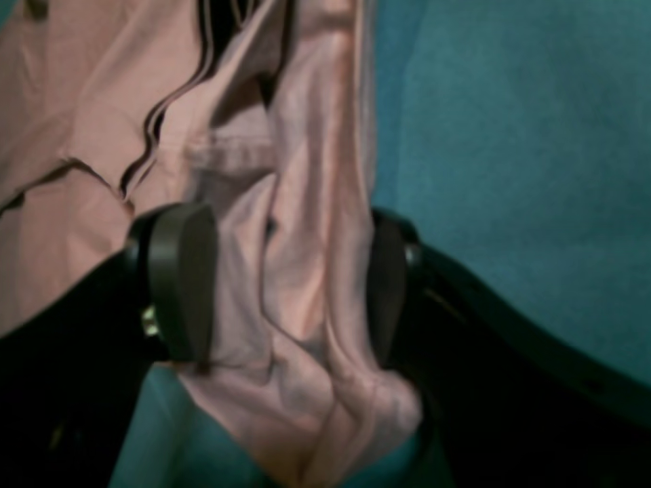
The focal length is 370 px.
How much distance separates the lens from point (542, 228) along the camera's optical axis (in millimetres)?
92

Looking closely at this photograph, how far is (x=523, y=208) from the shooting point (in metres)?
0.095

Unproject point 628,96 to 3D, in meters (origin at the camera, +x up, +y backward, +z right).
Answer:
(0.033, -0.090, 0.067)

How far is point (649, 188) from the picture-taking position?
0.289 ft

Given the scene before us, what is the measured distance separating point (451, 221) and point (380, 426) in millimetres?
51

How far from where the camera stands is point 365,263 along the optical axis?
0.098 metres

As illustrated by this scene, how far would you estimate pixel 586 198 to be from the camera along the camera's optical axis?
0.307 feet

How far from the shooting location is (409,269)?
0.080 m

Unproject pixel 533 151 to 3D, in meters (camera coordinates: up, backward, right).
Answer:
(0.023, -0.098, 0.051)

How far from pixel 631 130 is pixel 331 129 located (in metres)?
0.068

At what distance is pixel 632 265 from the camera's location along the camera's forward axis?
8.9cm

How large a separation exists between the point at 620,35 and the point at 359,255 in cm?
7.7

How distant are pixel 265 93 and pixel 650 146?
0.323 feet

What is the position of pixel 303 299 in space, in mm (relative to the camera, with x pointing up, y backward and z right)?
(-16, -103, -6)

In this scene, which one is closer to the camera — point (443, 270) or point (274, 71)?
point (443, 270)

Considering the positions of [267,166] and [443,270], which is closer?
[443,270]

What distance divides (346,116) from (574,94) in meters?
0.054

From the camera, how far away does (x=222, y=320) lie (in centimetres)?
10.0

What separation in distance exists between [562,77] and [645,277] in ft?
0.163

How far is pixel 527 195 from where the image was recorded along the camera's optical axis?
0.322 feet
